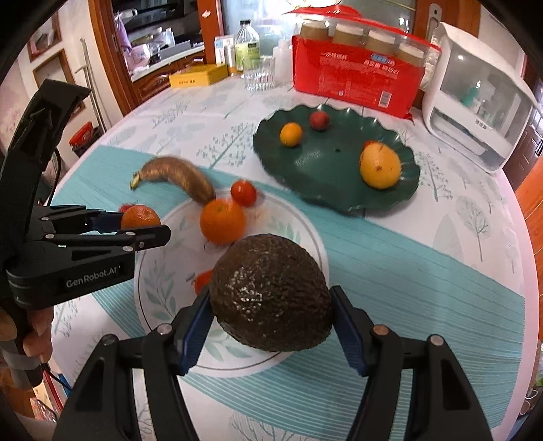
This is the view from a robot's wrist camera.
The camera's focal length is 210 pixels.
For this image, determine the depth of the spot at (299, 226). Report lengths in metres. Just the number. 0.217
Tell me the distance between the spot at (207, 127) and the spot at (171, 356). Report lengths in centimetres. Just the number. 37.0
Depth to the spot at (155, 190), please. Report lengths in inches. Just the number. 10.0
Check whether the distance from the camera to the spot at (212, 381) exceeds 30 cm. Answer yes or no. no
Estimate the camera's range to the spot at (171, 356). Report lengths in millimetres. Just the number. 63
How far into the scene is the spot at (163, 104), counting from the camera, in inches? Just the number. 17.0
